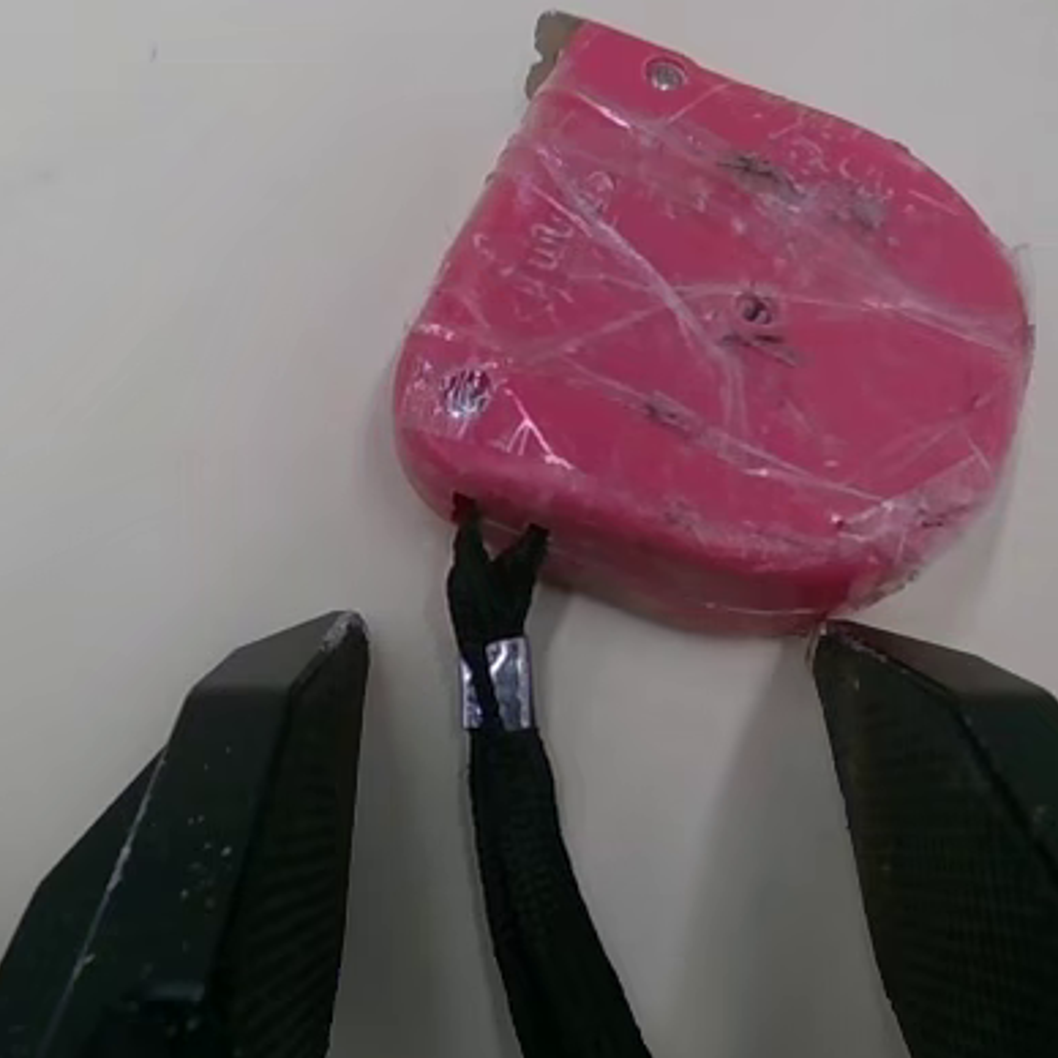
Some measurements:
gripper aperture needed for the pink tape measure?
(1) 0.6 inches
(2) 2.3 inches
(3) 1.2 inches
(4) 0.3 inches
2
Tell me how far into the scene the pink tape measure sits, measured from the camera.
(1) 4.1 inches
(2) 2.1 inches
1
